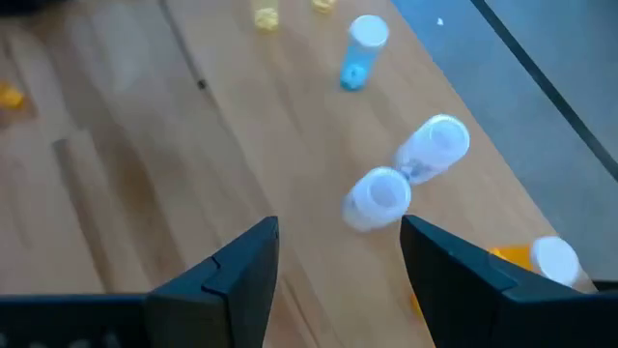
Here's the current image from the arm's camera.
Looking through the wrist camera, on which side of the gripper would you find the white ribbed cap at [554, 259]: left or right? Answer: right
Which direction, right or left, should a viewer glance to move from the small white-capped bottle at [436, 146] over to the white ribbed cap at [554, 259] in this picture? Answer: right
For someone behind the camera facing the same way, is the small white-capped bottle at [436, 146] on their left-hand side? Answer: no
